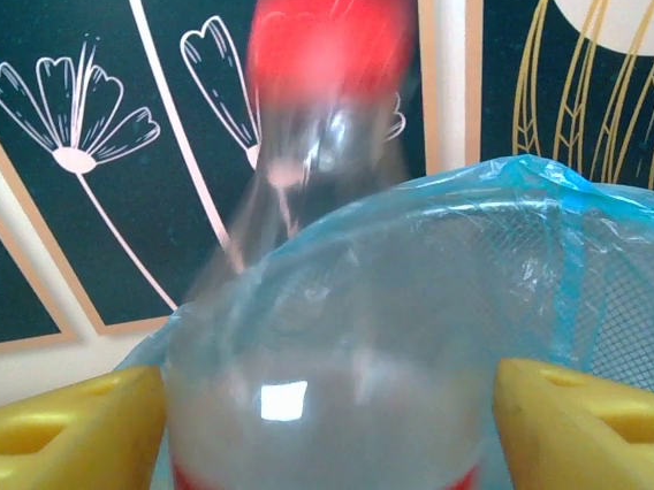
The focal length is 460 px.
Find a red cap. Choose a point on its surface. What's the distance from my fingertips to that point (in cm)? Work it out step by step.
Where the fingertips would meet: at (326, 386), depth: about 9.3 cm
Red cap: at (335, 13), depth: about 29.4 cm
Ahead = object depth - fingertip depth = 29.4 - 9.3 = 20.1 cm
Right of the fingertips: about 1.0 cm
Down from the fingertips: about -16.8 cm
Total distance = sqrt(ahead^2 + right^2 + down^2) = sqrt(20.1^2 + 1.0^2 + (-16.8)^2) = 26.2 cm
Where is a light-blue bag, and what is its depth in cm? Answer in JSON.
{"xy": [469, 234], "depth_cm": 18.0}
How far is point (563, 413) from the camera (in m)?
0.07
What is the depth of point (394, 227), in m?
0.18
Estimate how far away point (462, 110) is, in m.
0.33
